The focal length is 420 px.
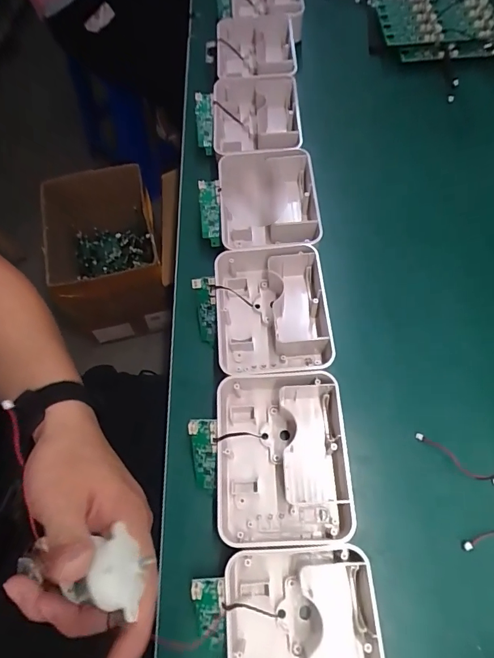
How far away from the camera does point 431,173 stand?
0.684 metres

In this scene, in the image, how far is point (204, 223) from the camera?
44.1 centimetres

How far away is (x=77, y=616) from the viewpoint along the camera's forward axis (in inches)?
9.00

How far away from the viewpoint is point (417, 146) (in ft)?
2.198

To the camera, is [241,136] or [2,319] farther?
[241,136]

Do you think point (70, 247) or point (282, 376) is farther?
point (70, 247)

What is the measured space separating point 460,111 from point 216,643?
0.624 m

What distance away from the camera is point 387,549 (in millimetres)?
335

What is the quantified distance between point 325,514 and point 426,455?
9.9 centimetres

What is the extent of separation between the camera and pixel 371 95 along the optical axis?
2.263 feet

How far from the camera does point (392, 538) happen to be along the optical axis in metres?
0.337

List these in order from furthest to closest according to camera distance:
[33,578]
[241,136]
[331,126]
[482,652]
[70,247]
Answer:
1. [70,247]
2. [331,126]
3. [241,136]
4. [482,652]
5. [33,578]

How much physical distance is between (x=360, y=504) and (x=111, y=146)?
5.236ft

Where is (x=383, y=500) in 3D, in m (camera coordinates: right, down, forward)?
(0.114, 0.143, 0.348)

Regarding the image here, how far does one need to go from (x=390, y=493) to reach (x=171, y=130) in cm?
125.3

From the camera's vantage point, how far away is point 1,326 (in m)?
0.357

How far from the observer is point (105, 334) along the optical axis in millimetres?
1119

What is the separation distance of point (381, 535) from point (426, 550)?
0.113 feet

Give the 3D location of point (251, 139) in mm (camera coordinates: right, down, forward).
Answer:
(5, -231, 509)

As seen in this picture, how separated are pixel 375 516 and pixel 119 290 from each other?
0.781m

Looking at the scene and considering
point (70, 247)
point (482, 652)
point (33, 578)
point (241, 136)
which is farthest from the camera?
point (70, 247)

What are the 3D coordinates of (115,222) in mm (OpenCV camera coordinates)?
(-375, -304, 1197)

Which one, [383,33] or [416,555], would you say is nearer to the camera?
[416,555]
